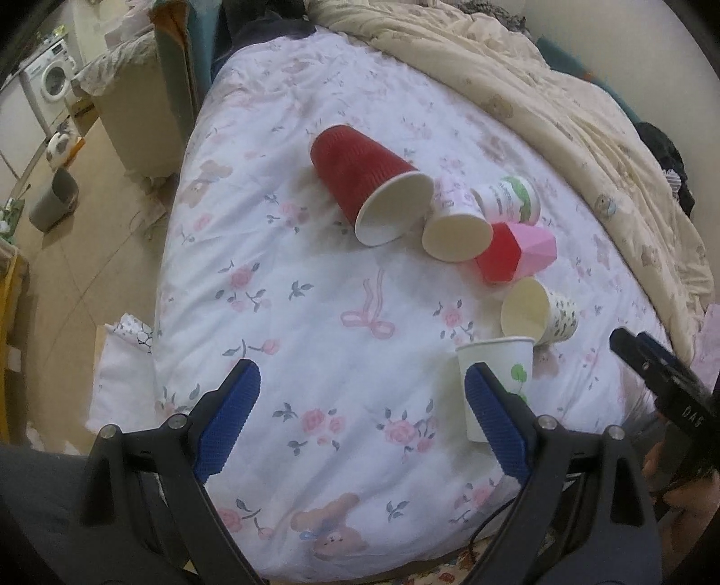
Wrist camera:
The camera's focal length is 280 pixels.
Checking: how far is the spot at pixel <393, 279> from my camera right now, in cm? Around 26 cm.
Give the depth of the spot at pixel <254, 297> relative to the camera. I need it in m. Approximately 0.22 m.
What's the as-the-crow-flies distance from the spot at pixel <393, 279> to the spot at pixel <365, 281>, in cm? The distance is about 3 cm.
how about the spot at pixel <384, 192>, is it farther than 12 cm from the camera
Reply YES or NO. YES
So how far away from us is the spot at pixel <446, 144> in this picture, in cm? That's 38 cm.
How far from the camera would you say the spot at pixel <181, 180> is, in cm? It's 26 cm away.
